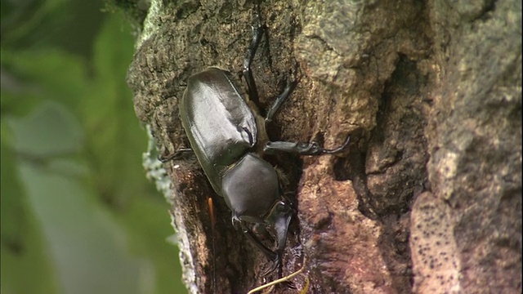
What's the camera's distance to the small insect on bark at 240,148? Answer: That's 20.0cm.
